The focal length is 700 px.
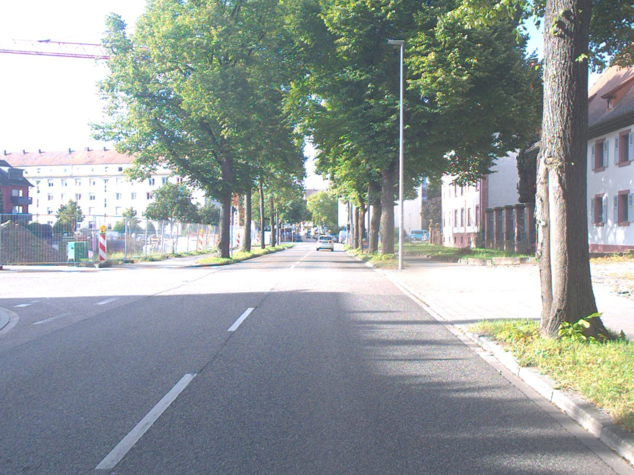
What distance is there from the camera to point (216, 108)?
2980 centimetres

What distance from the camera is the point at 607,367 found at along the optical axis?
6645mm

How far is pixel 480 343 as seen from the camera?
9177mm

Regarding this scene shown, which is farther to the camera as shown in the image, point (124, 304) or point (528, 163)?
point (528, 163)

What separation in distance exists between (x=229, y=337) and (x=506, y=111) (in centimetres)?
2135

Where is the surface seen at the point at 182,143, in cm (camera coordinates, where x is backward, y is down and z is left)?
(-3628, -467, 694)

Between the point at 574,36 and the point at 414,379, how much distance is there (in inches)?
161

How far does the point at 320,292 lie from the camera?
16170 millimetres

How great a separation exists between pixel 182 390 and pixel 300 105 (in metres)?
35.9

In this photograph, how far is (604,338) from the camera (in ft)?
25.0

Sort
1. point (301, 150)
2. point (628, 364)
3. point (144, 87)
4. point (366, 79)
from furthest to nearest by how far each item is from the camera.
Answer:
1. point (301, 150)
2. point (144, 87)
3. point (366, 79)
4. point (628, 364)

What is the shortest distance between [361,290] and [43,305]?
7.12 m

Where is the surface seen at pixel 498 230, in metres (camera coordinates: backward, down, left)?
(-62.05, -0.57, -16.17)

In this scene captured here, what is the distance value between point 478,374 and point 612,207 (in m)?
33.0

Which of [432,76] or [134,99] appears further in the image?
[134,99]

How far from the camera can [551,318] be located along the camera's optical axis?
809 centimetres

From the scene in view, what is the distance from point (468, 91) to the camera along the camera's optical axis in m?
28.8

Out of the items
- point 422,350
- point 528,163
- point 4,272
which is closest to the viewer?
point 422,350

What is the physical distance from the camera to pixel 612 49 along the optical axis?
1405 centimetres

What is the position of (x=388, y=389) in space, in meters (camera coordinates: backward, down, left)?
(-6.62, 1.37, -0.67)

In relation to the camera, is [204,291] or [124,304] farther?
[204,291]

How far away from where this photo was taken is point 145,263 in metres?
30.3

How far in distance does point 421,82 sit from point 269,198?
1841 inches
